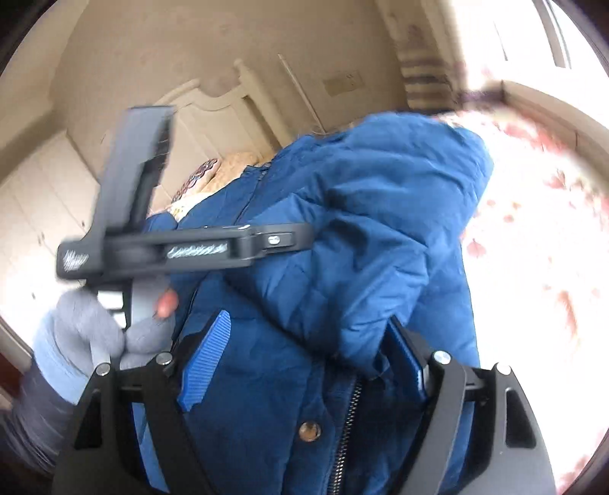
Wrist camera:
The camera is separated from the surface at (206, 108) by 40 in.
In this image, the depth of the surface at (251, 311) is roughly 7 in.
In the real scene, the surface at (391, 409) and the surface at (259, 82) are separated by 48 in, point to point.
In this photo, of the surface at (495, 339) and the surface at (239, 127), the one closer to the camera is the surface at (495, 339).
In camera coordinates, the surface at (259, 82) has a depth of 35 in.
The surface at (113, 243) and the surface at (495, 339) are 8 in apart.
